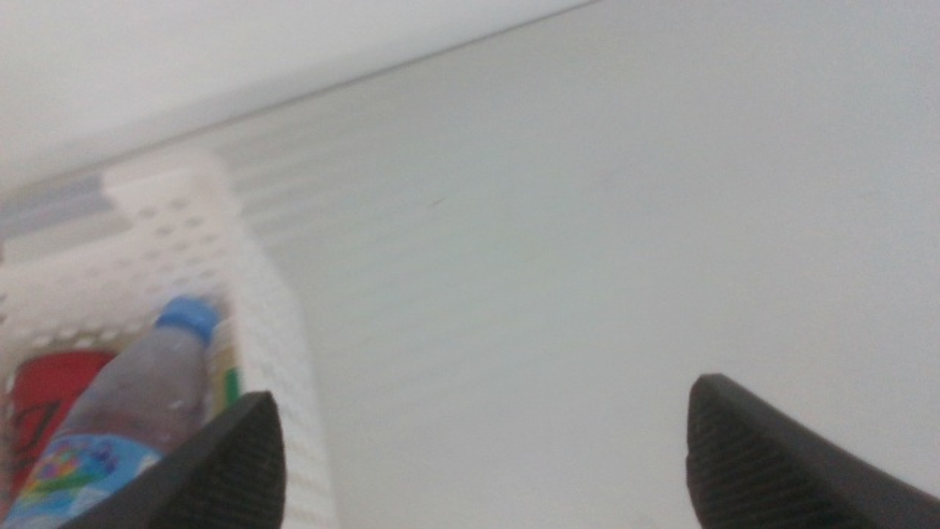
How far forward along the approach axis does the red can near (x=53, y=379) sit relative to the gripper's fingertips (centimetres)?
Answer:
21.9 centimetres
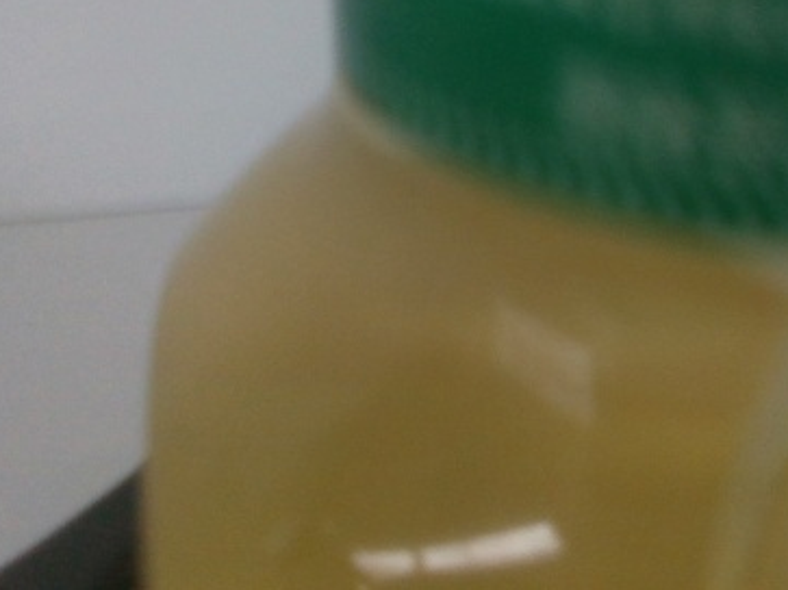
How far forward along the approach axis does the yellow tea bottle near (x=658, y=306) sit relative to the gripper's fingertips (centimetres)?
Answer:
15.8 centimetres
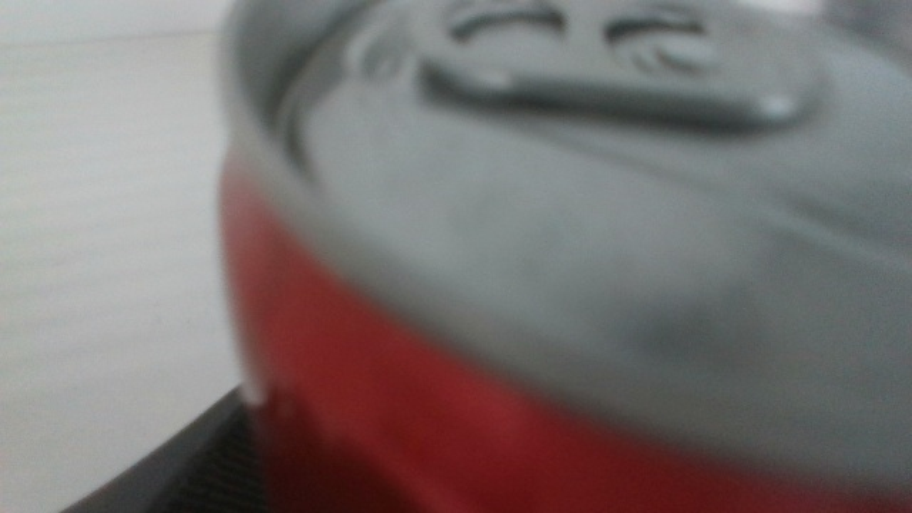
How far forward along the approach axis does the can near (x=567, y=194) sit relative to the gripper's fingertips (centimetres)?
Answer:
19.1 centimetres
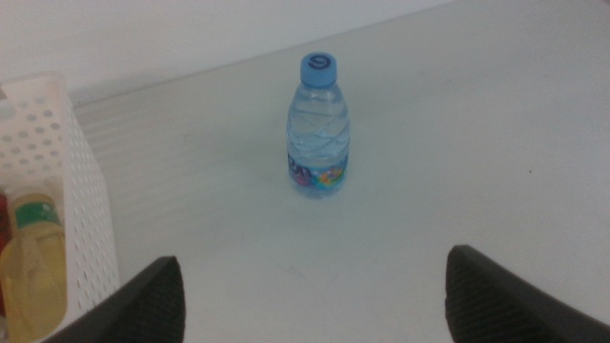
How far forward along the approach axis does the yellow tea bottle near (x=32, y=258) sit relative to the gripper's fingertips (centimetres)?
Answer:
20.9 centimetres
